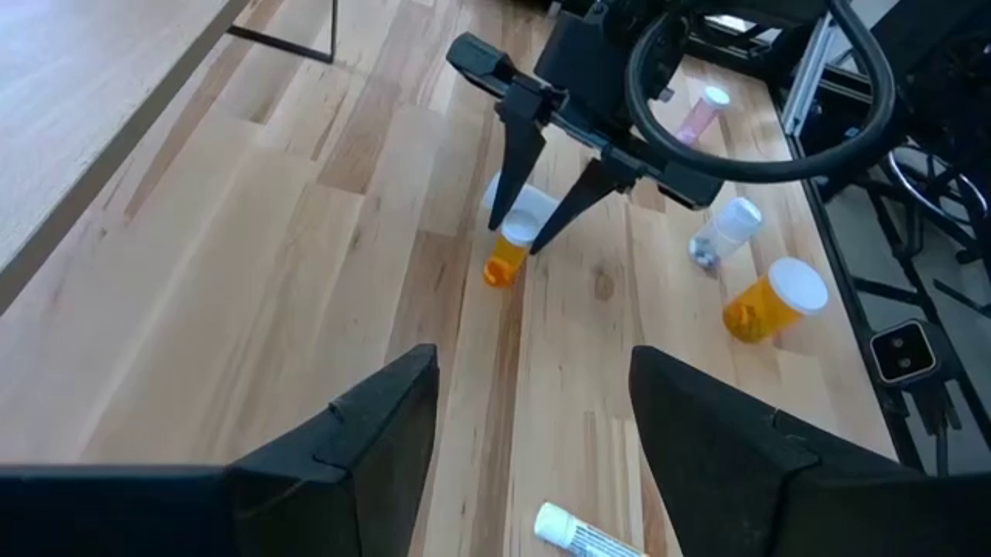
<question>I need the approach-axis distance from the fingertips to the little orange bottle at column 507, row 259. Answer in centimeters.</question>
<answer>23.7</answer>
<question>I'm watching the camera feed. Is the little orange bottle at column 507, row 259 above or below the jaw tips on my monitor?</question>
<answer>above</answer>
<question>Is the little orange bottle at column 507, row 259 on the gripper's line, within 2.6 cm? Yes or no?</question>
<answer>no</answer>
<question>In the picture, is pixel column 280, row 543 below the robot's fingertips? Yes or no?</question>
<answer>yes</answer>
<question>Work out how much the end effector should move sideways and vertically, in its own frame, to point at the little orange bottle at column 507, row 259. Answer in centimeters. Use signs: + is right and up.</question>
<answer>-0.5, -4.8</answer>
